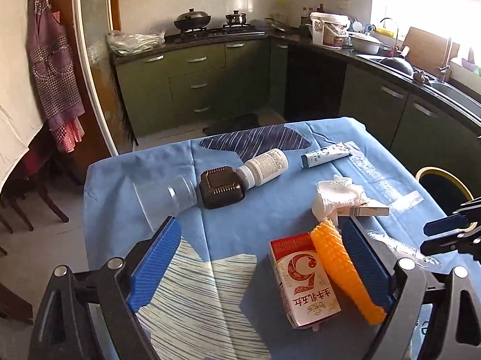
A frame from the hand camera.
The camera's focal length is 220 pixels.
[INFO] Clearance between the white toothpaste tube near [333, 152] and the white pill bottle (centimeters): 4.1 centimetres
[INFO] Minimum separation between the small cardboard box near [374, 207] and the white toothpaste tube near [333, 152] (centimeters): 12.9 centimetres
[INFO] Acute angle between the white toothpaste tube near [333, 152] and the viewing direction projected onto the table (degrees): 73 deg
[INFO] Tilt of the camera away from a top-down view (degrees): 46 deg
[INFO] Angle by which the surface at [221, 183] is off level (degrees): 6 deg
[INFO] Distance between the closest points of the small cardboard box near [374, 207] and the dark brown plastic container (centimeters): 14.4 centimetres
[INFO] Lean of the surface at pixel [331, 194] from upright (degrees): 82 deg
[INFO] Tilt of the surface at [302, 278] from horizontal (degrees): 4 deg
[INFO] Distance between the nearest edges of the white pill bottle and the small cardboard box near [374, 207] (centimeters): 12.1 centimetres
